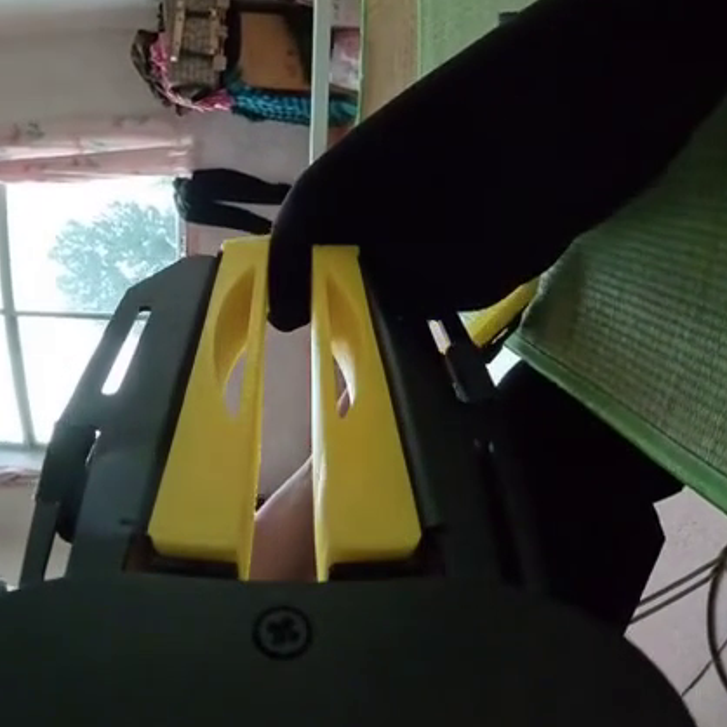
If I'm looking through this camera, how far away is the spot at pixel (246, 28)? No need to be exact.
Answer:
It's 232 centimeters away.
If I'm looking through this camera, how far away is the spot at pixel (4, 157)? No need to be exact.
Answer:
It's 275 centimeters away.
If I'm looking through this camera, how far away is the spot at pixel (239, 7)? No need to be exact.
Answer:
It's 228 centimeters away.
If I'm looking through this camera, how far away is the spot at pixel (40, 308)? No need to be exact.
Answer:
It's 375 centimeters away.
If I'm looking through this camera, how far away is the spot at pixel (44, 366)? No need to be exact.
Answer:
It's 403 centimeters away.
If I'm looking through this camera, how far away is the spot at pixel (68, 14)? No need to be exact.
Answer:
It's 218 centimeters away.
